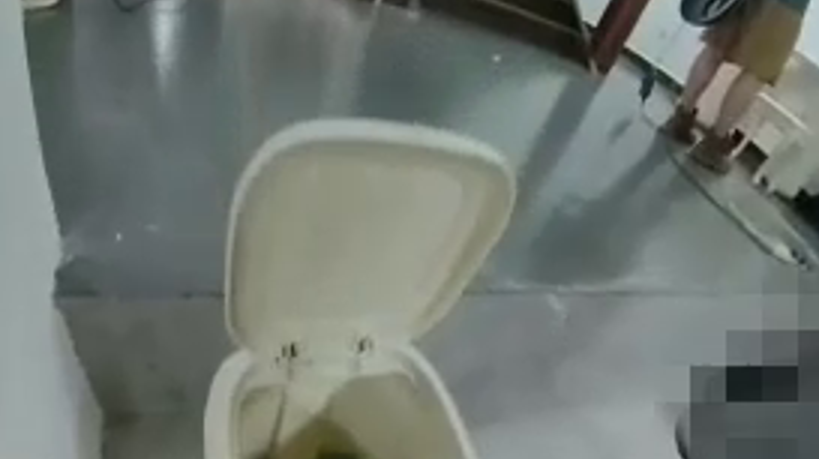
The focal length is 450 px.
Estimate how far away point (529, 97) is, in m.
1.610
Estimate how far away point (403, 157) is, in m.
0.260
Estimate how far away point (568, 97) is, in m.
1.844
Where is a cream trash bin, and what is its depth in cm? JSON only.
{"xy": [364, 226], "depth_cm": 29.8}
